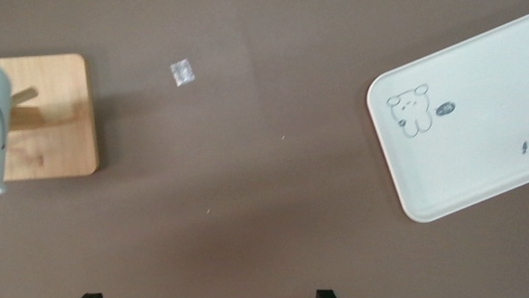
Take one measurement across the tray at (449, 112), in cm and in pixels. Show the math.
True size ≈ 22.2 cm
Edges: (441, 50), (498, 193)
Apparent size = √((498 - 441)² + (193 - 50)²) = 154 px
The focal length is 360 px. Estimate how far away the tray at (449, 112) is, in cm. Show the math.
Depth = focal length × true size / apparent size = 360 × 22.2 / 154 = 51.9 cm
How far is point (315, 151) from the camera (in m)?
0.50
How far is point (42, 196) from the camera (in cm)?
49.9
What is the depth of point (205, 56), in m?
0.48
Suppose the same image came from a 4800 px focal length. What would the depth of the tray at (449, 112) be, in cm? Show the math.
Depth = focal length × true size / apparent size = 4800 × 22.2 / 154 = 691.9 cm
